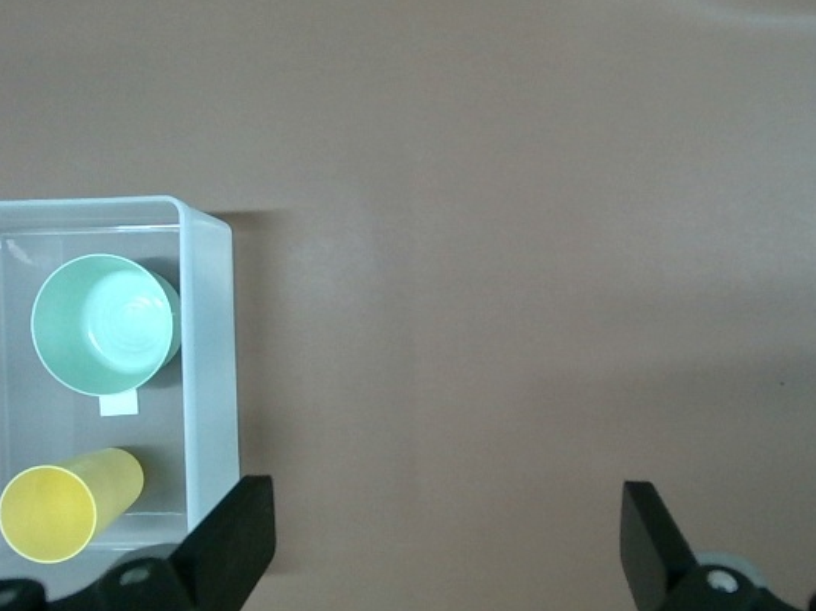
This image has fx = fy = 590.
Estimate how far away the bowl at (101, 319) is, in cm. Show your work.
True size ≈ 11.9 cm
Edges: (53, 272), (154, 374)
Size in the image = √((154 - 53)² + (374 - 272)²) = 144 px
Distance = focal length × true size / size in the image = 590 × 11.9 / 144 = 48.8 cm
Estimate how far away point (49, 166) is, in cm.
53.8
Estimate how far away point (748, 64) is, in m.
0.53
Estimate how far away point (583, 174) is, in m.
0.53
